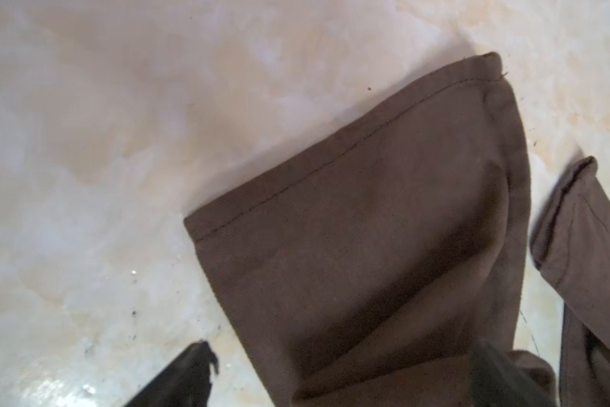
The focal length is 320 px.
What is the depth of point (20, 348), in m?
0.132
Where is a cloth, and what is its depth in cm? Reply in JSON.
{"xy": [363, 252], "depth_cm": 18.9}
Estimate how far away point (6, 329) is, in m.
0.131
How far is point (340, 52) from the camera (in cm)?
19.5
